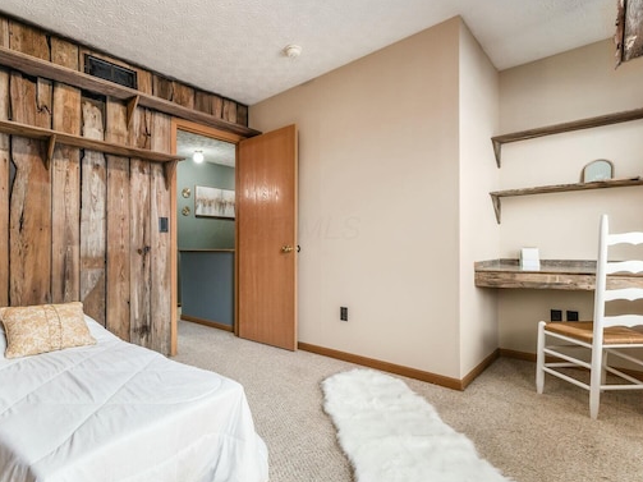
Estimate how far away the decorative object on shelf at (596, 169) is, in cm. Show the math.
Edge pixels: (581, 172), (613, 169)
Actual size ≈ 26.1 cm
Apparent size = √((613 - 581)² + (172 - 169)²) = 32 px
Focal length ≈ 340 px
Distance = focal length × actual size / apparent size = 340 × 26.1 / 32 = 277.3 cm
